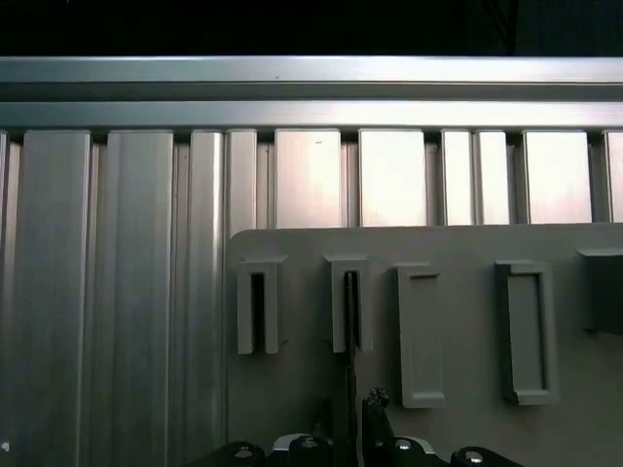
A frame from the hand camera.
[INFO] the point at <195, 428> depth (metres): 0.170
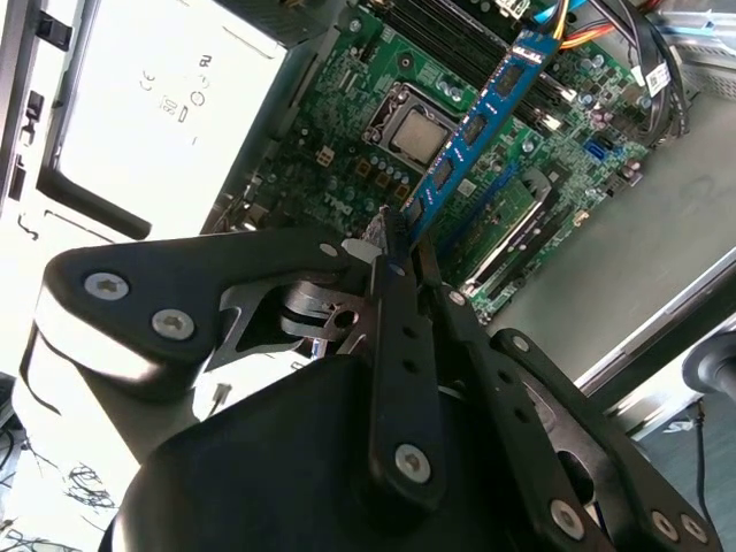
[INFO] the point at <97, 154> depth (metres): 0.222
